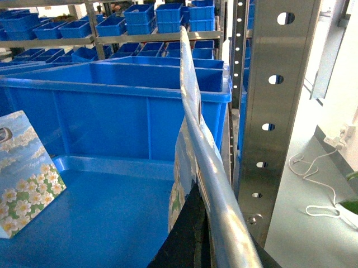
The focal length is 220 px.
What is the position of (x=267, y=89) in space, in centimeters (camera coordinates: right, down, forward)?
(7.5, -4.4, 20.2)

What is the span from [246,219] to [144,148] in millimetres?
224

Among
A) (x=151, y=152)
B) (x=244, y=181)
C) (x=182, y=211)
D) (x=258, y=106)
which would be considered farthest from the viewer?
(x=151, y=152)

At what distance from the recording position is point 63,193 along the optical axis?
39.8cm

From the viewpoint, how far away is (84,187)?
415mm

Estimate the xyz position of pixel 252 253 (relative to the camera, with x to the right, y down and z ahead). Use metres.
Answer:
(0.019, 0.032, 0.062)

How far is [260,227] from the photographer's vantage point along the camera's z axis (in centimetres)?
29.9

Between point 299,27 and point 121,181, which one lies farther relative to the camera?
point 121,181

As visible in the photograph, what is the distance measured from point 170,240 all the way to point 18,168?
35.4cm

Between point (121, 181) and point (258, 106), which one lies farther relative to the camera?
point (121, 181)

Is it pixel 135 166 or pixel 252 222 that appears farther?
pixel 135 166

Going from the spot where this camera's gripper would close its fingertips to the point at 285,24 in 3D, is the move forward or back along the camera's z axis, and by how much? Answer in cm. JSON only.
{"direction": "forward", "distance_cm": 7.6}

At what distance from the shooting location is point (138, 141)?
0.42 m

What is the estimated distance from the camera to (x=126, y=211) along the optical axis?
36.2 cm

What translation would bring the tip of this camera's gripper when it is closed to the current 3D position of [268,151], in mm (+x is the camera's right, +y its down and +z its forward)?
(79, -9, 134)

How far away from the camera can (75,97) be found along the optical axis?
41.1 centimetres

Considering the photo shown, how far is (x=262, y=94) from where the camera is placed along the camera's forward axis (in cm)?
20.5

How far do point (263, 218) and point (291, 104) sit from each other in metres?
0.16

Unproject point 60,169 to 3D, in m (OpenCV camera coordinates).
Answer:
(-0.257, 0.064, 0.465)

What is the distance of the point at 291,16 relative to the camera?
178mm

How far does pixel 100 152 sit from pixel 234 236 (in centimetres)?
43.0

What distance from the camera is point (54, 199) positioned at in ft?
1.25

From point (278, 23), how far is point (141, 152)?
32.2 cm

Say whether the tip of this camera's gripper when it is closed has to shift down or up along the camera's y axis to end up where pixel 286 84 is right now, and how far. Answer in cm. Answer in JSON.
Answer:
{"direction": "up", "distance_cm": 7.1}

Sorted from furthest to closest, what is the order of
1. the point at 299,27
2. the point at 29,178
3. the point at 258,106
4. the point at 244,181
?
the point at 29,178, the point at 244,181, the point at 258,106, the point at 299,27

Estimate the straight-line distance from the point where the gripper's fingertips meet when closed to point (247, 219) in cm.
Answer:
22.1

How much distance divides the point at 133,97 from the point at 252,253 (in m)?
0.36
